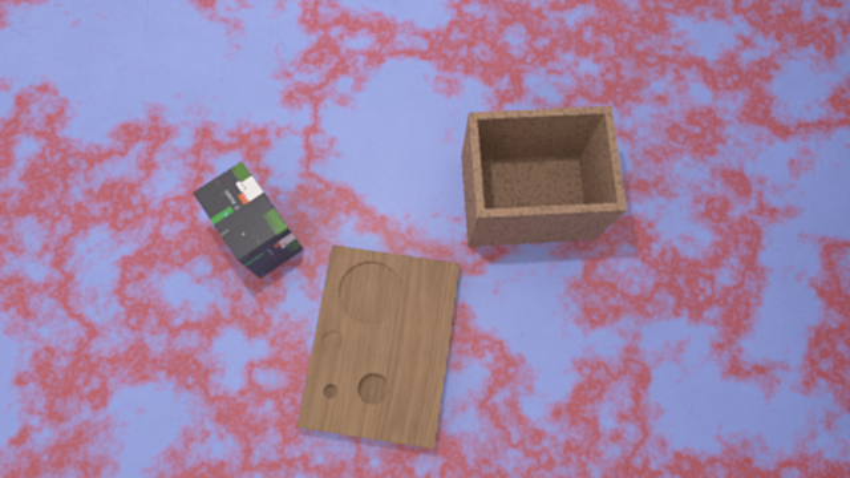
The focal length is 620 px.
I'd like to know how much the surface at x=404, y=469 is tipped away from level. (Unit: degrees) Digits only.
0
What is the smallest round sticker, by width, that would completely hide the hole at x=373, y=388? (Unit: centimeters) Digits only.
2.3
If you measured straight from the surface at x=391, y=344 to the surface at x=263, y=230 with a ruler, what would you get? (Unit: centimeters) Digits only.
12.6
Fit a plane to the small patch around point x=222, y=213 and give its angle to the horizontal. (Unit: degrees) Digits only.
0
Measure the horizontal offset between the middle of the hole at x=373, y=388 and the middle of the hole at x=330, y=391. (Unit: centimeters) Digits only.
3.1
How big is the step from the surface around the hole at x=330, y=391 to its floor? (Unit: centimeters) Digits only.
0.5
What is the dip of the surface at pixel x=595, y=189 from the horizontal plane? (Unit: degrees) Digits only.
90
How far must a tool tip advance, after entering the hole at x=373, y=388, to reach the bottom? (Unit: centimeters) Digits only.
0.8
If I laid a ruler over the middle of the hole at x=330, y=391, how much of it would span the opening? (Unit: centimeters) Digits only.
1.0
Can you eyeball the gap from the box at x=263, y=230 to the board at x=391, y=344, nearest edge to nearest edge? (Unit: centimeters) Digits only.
2.4
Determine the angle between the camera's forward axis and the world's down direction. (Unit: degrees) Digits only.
15
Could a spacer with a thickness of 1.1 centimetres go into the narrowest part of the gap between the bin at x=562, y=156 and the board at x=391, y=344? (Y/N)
Y
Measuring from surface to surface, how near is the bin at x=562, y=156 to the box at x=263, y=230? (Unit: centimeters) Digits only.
13.1
